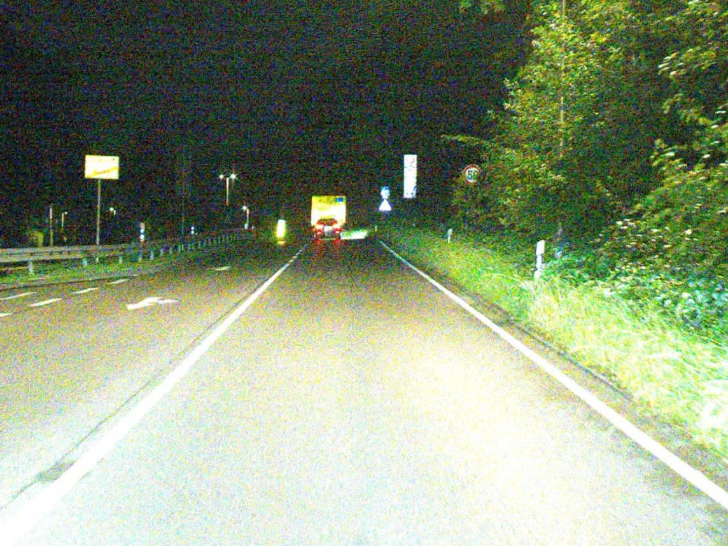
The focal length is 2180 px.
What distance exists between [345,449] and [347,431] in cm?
118

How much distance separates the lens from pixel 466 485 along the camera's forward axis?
12.1m

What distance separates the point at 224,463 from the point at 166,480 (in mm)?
838

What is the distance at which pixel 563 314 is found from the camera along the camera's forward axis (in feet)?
87.7

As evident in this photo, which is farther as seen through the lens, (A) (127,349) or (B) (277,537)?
(A) (127,349)

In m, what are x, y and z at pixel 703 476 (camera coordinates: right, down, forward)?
(1.98, 1.17, 12.74)

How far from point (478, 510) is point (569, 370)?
31.3 ft

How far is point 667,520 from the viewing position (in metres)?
10.8

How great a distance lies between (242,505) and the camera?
11.2 m

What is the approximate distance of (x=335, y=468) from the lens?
12.9 meters

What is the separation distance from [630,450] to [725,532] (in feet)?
11.8

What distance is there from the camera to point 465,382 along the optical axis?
19.2m

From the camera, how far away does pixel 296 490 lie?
1188cm

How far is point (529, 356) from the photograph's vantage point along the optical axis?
22568 millimetres

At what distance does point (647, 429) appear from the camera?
1539 centimetres

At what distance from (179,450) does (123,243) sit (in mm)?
43561

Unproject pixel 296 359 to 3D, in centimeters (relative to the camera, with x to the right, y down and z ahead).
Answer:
(-69, 88, 2220)

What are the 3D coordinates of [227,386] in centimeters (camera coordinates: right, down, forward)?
(-118, 98, 1891)

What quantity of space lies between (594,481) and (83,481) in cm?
289

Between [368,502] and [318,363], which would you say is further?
[318,363]

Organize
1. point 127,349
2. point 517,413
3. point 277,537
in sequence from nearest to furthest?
point 277,537 → point 517,413 → point 127,349

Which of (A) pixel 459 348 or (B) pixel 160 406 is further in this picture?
(A) pixel 459 348

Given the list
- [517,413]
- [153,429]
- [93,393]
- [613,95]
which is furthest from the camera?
[613,95]
